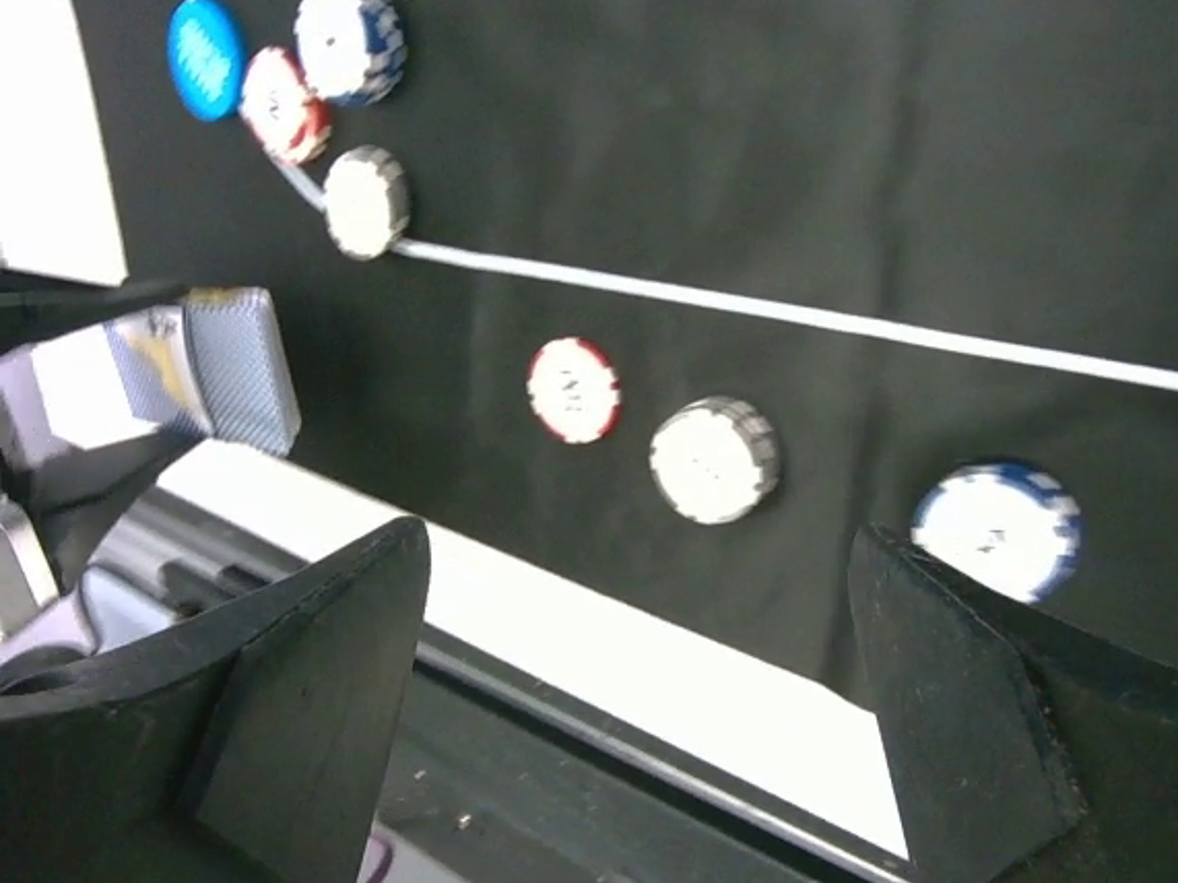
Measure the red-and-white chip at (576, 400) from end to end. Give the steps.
Physical size ≈ 3.9 cm
Edges: (557, 341), (590, 439)
Size in pixels = √((590 − 557)² + (439 − 341)²) = 103 px
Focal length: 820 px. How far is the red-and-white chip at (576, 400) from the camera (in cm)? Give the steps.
Distance = focal length × physical size ÷ size in pixels = 820 × 3.9 ÷ 103 = 31.0 cm
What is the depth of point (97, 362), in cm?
53.4
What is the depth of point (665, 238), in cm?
26.8
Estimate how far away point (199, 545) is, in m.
0.533
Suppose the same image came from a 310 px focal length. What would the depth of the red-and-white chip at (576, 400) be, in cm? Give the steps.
Distance = focal length × physical size ÷ size in pixels = 310 × 3.9 ÷ 103 = 11.7 cm
